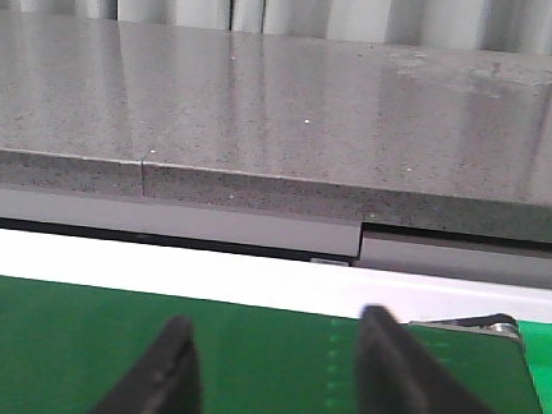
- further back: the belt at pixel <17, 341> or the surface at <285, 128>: surface at <285, 128>
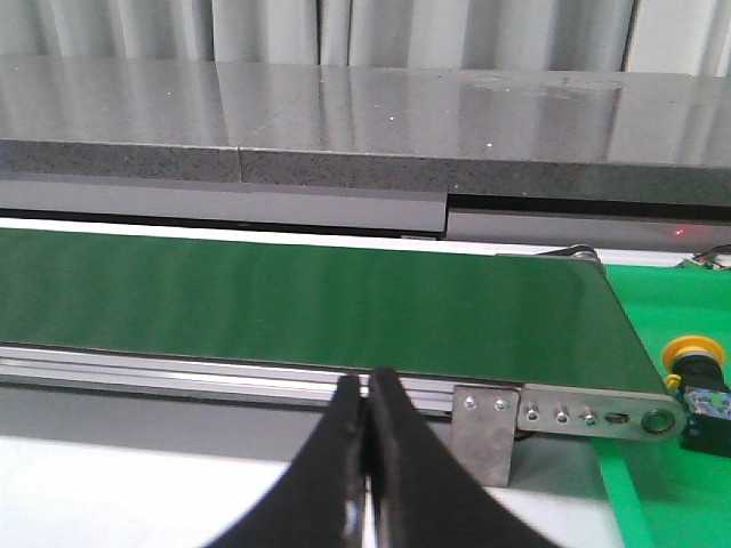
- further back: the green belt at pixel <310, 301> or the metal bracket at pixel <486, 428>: green belt
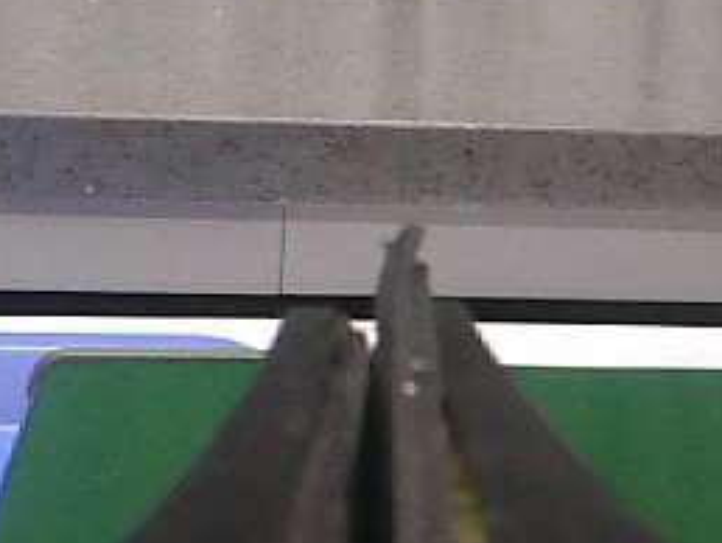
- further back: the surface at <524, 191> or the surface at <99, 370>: surface at <524, 191>
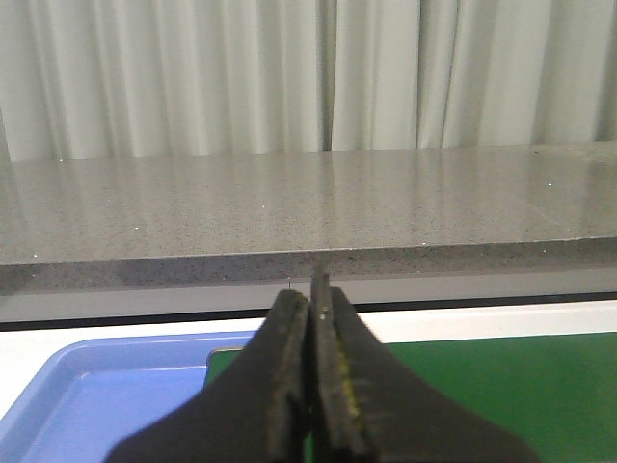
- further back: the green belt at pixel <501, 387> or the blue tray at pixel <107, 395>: blue tray
